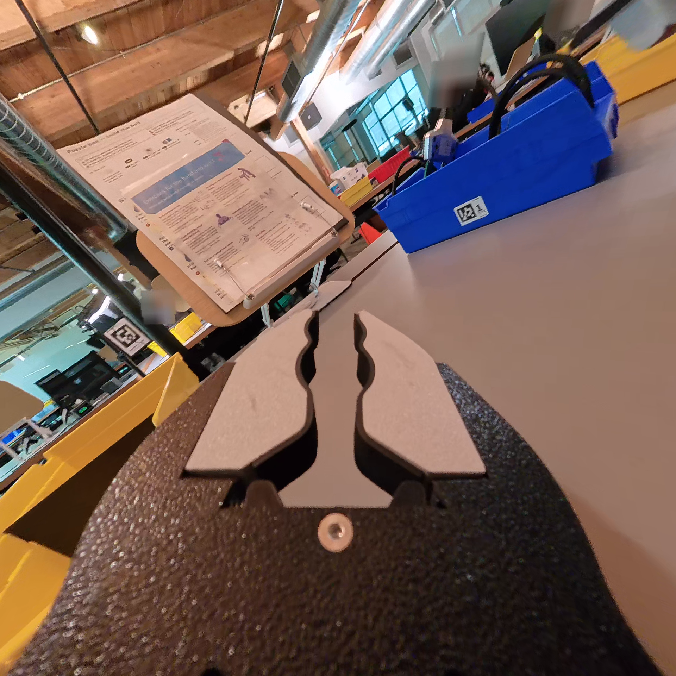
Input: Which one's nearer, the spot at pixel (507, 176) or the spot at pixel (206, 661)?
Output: The spot at pixel (206, 661) is in front.
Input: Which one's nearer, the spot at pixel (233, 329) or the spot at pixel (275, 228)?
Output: The spot at pixel (275, 228) is in front.
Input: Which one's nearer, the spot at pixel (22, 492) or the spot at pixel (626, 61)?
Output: The spot at pixel (22, 492) is in front.
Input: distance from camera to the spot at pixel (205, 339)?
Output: It's 1691 millimeters away.
